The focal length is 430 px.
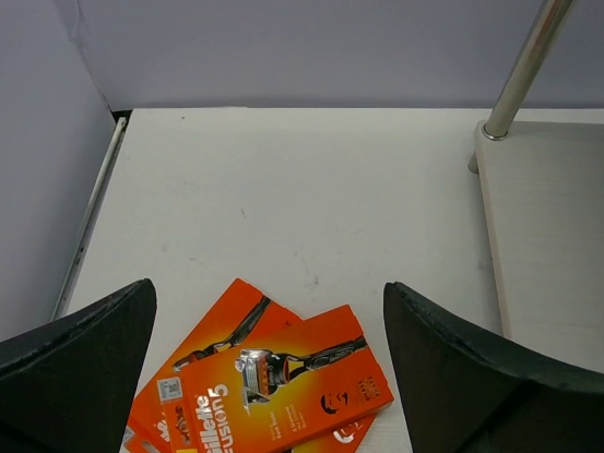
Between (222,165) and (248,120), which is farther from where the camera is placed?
(248,120)

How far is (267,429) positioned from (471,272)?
28.6 cm

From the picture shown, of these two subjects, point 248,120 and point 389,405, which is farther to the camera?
point 248,120

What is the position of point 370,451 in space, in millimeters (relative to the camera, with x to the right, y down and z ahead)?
(65, 212, 399)

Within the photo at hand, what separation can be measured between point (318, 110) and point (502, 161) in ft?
0.878

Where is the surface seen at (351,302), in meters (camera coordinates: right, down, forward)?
(0.054, 0.085, 0.480)

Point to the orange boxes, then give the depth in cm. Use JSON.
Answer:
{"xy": [276, 393], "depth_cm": 38.3}

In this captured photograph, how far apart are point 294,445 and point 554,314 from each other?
266mm

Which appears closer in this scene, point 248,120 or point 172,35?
point 172,35

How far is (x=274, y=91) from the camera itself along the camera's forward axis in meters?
0.627

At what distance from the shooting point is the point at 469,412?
0.267ft

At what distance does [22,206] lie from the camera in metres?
0.472

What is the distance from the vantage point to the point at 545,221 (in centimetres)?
45.3

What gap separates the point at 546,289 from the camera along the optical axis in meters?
0.413

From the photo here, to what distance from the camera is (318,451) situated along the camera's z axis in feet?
1.246

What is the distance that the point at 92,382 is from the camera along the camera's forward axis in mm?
98

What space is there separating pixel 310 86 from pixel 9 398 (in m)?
0.600

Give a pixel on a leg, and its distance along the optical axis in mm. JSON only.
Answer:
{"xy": [533, 49], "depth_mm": 417}

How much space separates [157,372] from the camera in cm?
41.9
